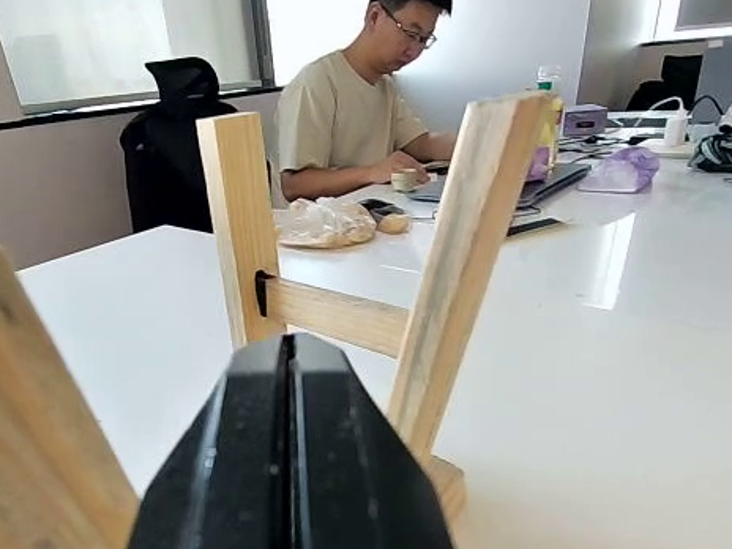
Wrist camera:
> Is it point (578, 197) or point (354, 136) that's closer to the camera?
Point (578, 197).
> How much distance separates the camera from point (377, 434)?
Roughly 65 millimetres.
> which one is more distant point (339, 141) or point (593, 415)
Point (339, 141).
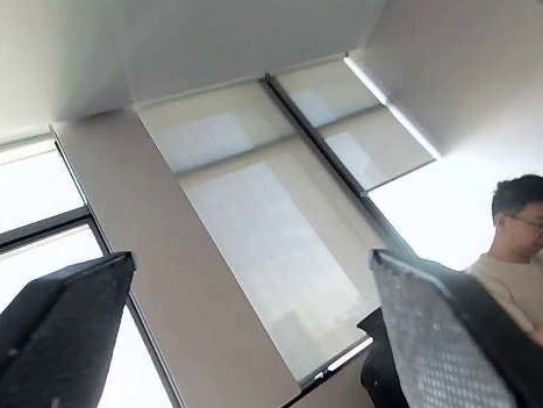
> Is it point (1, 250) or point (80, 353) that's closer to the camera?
Point (80, 353).
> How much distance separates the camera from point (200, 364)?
Roughly 1369 millimetres.
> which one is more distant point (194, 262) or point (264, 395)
Point (194, 262).
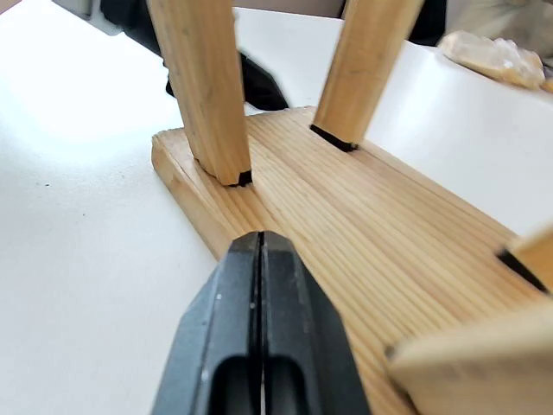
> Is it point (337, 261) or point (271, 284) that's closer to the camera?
Point (271, 284).
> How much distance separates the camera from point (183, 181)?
Roughly 150 millimetres.
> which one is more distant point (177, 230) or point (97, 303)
Point (177, 230).
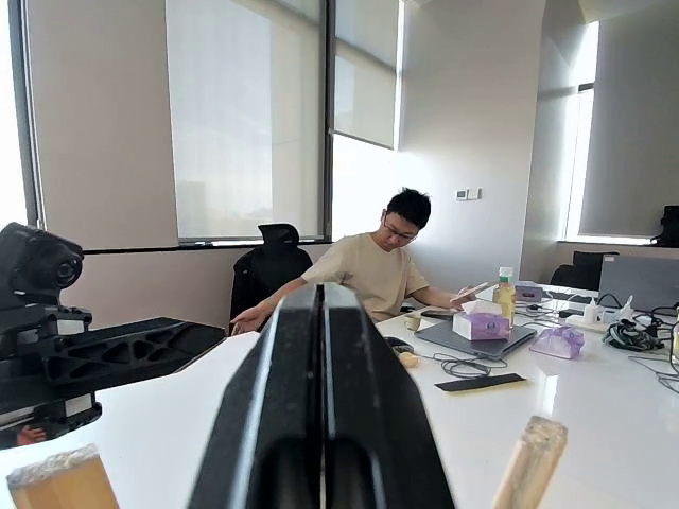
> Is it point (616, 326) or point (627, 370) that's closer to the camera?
Point (627, 370).
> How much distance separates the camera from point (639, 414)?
Roughly 585 millimetres.
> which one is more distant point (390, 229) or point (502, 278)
Point (390, 229).
